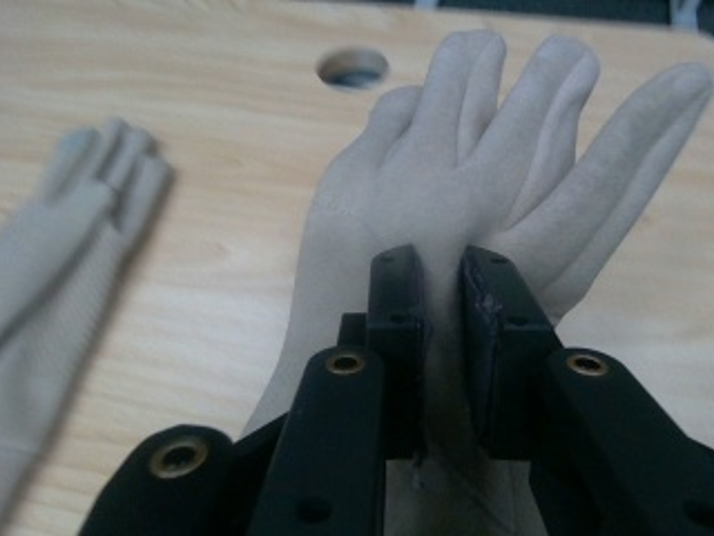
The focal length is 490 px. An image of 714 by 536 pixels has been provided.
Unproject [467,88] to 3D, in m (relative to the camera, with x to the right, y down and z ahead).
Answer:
(0.036, -0.059, 0.156)

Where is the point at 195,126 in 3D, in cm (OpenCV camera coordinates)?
(-10.2, -9.0, 31.6)

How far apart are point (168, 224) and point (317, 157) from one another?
0.300ft

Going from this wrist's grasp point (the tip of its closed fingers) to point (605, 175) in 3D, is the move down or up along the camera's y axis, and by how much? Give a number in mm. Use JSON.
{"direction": "up", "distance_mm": 31}

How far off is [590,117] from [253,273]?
22.1 centimetres

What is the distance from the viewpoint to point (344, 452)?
54mm

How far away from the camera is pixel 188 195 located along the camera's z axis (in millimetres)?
282

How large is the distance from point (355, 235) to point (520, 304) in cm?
6.0

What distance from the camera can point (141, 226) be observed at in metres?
0.270

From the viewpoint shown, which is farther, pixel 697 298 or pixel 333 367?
pixel 697 298

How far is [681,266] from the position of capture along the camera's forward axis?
0.738 ft

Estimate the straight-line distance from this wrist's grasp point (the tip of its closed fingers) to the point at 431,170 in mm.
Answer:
39

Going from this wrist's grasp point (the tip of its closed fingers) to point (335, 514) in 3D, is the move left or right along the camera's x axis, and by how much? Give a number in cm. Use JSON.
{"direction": "left", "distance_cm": 1.9}

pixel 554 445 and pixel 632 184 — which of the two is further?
pixel 632 184

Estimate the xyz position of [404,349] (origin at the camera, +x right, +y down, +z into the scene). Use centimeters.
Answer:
(0.8, 1.3, 7.6)

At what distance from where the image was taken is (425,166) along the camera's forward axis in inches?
5.24

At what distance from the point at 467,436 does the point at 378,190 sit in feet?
0.233

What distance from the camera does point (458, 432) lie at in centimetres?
9.1

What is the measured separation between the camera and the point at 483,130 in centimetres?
14.7

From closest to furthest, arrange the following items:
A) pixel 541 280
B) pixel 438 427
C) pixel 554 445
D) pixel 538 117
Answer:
1. pixel 554 445
2. pixel 438 427
3. pixel 541 280
4. pixel 538 117

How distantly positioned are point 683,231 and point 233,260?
0.759 ft

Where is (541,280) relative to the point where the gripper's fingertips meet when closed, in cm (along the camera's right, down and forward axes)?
(2.9, -0.3, 0.6)

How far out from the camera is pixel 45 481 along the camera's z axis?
7.84 inches

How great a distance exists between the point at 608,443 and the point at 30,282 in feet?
0.908

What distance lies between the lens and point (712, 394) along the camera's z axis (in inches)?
7.43

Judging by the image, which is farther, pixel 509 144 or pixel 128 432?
pixel 128 432

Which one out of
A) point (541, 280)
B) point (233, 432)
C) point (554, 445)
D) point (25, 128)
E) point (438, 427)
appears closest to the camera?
point (554, 445)
